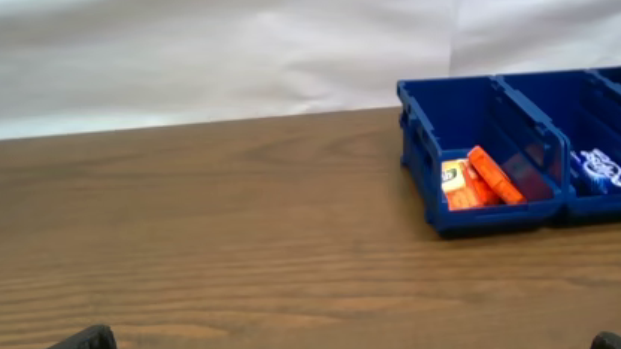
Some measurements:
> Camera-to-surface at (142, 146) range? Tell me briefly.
Roughly 0.576 m from the viewpoint.
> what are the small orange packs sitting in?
they're in the leftmost blue bin.
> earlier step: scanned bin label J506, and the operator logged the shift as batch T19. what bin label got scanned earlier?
J506
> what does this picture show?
a wooden surface with a row of dark blue plastic bins at the right, some holding small colourful items, in front of a white backdrop.
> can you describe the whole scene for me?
most of the view is a bare brown wood-grain surface with a wrinkled white sheet behind it. on the right there's a row of blue plastic bins, one with orange packs in it and the next with something blue and white. bits of dark gripper tips poke in at the bottom corners.
